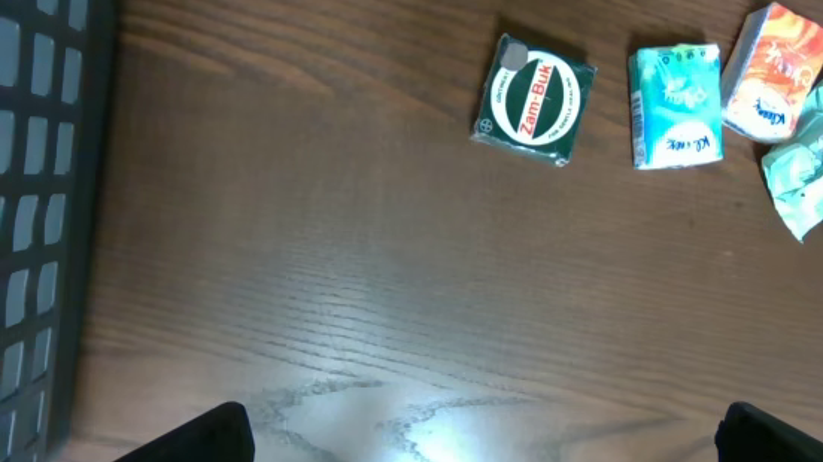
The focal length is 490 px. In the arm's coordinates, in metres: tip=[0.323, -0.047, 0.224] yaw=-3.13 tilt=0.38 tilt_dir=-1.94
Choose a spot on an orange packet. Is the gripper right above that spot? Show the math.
Orange packet: pixel (780, 52)
Spot straight below the gripper: (428, 273)
Offset right in the image: about 0.221 m
Offset up in the image: about 0.145 m
Image right, in the arm's axes = (cos(yaw), sin(yaw)) = (cos(-3.13), sin(-3.13)) = (-1.000, -0.012)
Image up, in the arm's axes = (-sin(yaw), cos(yaw)) = (0.012, -1.000)
Move = offset right * image right + offset up * image up = 0.221 * (-1.000, -0.012) + 0.145 * (0.012, -1.000) = (-0.219, -0.148) m
New position = tip + move = (0.323, -0.047) + (-0.219, -0.148) = (0.104, -0.195) m
Distance to move = sqrt((-0.219)^2 + (-0.148)^2) = 0.264 m
Lined up (within 0.02 m)? 0.264 >= 0.02, so no
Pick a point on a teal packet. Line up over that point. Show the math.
Teal packet: pixel (674, 72)
Spot straight below the gripper: (428, 273)
Offset right in the image: about 0.150 m
Offset up in the image: about 0.130 m
Image right, in the arm's axes = (cos(yaw), sin(yaw)) = (cos(-3.13), sin(-3.13)) = (-1.000, -0.012)
Image up, in the arm's axes = (-sin(yaw), cos(yaw)) = (0.012, -1.000)
Move = offset right * image right + offset up * image up = 0.150 * (-1.000, -0.012) + 0.130 * (0.012, -1.000) = (-0.148, -0.132) m
New position = tip + move = (0.323, -0.047) + (-0.148, -0.132) = (0.175, -0.179) m
Distance to move = sqrt((-0.148)^2 + (-0.132)^2) = 0.198 m
Lined up to begin with (within 0.02 m)? 0.198 >= 0.02, so no
